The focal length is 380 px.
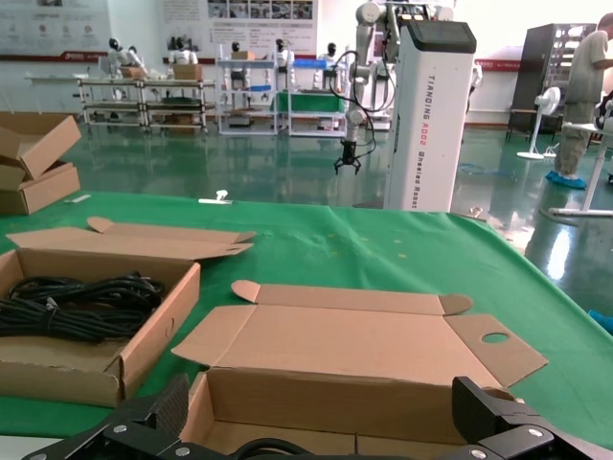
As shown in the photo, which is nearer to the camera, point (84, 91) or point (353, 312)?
point (353, 312)

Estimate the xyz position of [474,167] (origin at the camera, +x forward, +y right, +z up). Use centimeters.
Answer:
(389.8, 173.6, 67.0)

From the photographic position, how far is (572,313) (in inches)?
18.27

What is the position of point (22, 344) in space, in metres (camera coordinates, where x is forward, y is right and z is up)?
(0.388, -0.299, -0.118)

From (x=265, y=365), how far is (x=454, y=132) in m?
1.41

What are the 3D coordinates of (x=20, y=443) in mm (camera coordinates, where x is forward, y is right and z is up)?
(293, -227, -167)

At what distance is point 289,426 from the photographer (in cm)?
30.7

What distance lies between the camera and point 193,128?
4.95 m

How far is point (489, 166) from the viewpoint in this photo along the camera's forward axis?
3.94 metres

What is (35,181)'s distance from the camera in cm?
71.1

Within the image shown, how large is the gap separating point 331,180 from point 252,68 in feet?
7.73

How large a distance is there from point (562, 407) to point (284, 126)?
189.56 inches

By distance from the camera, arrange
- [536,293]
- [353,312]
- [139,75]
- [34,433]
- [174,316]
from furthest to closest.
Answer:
[139,75], [536,293], [353,312], [174,316], [34,433]

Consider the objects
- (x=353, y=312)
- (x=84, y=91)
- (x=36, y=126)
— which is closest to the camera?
(x=353, y=312)

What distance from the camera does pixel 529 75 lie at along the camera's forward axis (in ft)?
15.79

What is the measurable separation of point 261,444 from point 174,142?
4656 mm

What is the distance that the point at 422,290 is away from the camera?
502 mm

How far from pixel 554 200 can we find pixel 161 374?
3496 mm

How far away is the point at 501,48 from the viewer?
498.4 cm

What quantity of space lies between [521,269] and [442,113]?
1041 millimetres

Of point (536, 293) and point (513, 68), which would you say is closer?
point (536, 293)

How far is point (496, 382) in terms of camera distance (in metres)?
0.29

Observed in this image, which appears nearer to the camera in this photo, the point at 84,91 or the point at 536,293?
the point at 536,293
